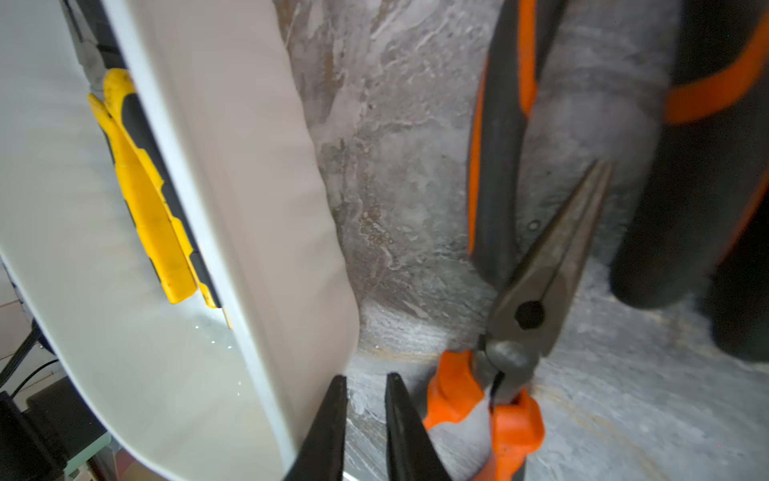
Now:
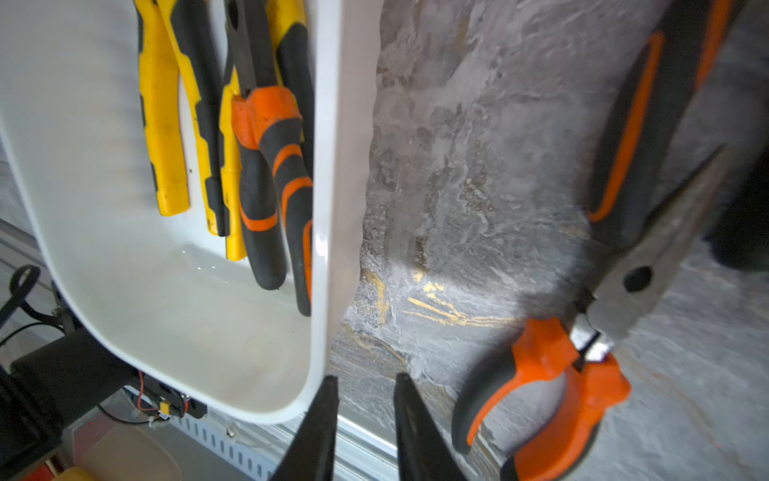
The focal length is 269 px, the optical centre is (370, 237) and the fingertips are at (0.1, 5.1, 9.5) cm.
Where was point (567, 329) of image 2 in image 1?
[472, 368]
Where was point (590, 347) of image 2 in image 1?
[496, 388]
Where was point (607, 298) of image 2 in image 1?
[502, 335]
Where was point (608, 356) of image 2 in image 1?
[518, 397]
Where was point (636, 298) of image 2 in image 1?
[533, 336]
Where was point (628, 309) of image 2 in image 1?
[527, 347]
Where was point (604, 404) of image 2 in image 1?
[518, 453]
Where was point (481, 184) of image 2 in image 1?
[377, 217]
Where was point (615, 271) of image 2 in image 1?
[504, 307]
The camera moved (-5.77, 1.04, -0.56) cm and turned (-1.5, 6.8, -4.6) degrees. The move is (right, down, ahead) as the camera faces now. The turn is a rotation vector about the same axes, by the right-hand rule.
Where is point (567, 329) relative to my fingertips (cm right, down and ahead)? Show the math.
In image 1: (472, 368)
Lens distortion: small
Corrected for the turn = (472, 368) rotated by (1.5, -6.8, 4.6) degrees = (426, 361)
Parallax in x = 426 − 567 = -141 px
Pixels from centre = 426 − 370 = 56 px
Depth = (focal length × move right − pixels from centre × move ahead) / parallax = (269 × (-5.77) − 56 × (-0.56)) / (-141) = (-1552.13 − (-31.36)) / (-141) = -1520.77 / (-141) = 10.8 cm
Right of the camera ≈ 8.0 cm
Down from the camera ≈ 3.5 cm
From the fingertips = (right, down, depth) − fingertips = (8.0, 3.5, 10.8) − (0.1, 5.1, 9.5) = (7.9, -1.6, 1.3) cm
Between the fingers? no
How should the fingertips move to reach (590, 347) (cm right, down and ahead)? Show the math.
In image 1: (496, 388)
Lens distortion: small
Corrected for the turn = (496, 388) rotated by (1.5, -6.8, 4.6) degrees = (446, 380)
Parallax in x = 446 − 590 = -144 px
Pixels from centre = 446 − 370 = 76 px
Depth = (focal length × move right − pixels from centre × move ahead) / parallax = (269 × (-5.77) − 76 × (-0.56)) / (-144) = (-1552.13 − (-42.56)) / (-144) = -1509.57 / (-144) = 10.5 cm
Right of the camera ≈ 8.7 cm
Down from the camera ≈ 4.0 cm
From the fingertips = (right, down, depth) − fingertips = (8.7, 4.0, 10.5) − (0.1, 5.1, 9.5) = (8.6, -1.1, 1.0) cm
Between the fingers? no
